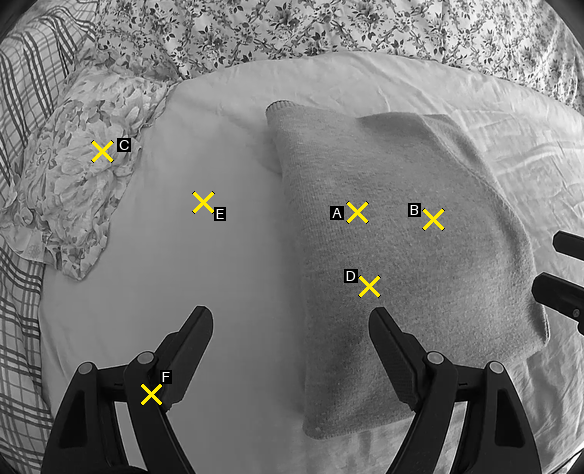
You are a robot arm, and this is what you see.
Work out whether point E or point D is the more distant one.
point E
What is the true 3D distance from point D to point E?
about 210 millimeters
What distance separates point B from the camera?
about 151 millimeters
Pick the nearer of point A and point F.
point F
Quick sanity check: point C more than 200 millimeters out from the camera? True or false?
true
